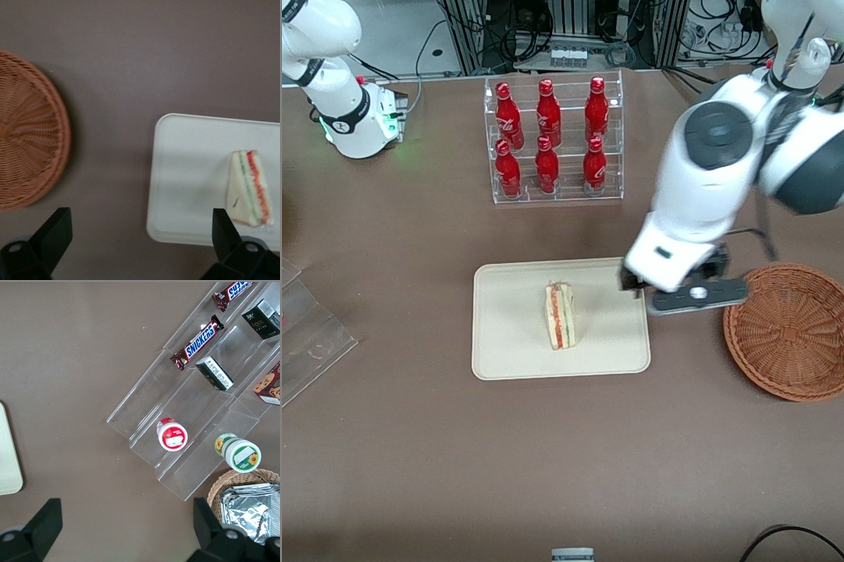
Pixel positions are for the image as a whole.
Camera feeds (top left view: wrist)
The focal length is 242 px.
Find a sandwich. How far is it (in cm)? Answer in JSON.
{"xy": [251, 189], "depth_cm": 43.1}
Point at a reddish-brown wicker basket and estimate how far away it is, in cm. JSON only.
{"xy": [4, 128], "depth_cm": 46.7}
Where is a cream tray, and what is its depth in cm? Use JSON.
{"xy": [191, 168], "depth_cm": 48.6}
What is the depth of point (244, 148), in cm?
48.1
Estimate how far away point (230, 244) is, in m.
0.11
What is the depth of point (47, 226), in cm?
12.3
